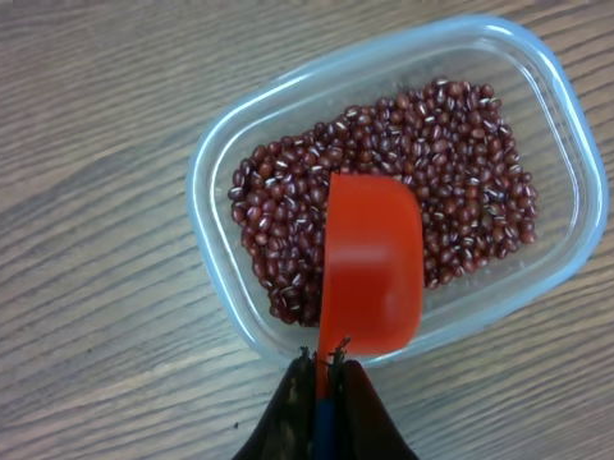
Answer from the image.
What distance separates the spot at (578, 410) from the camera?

8.8in

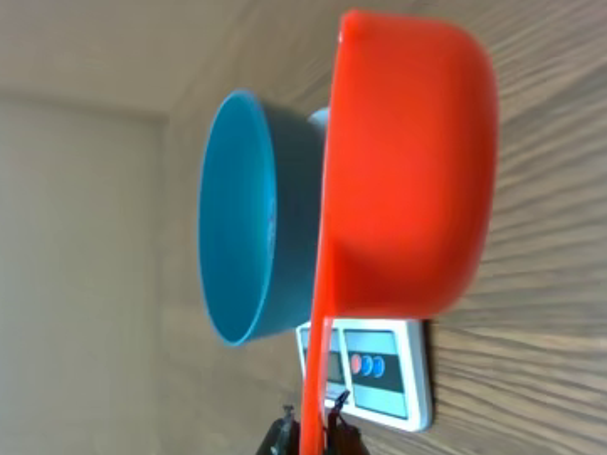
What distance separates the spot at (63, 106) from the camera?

40.1in

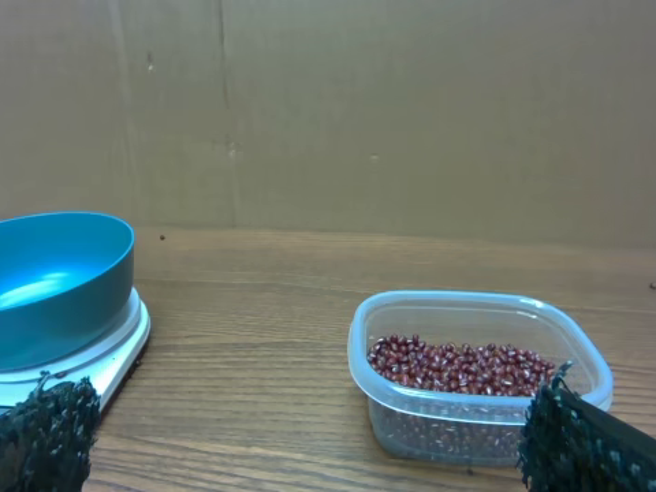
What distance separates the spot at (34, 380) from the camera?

12.4in

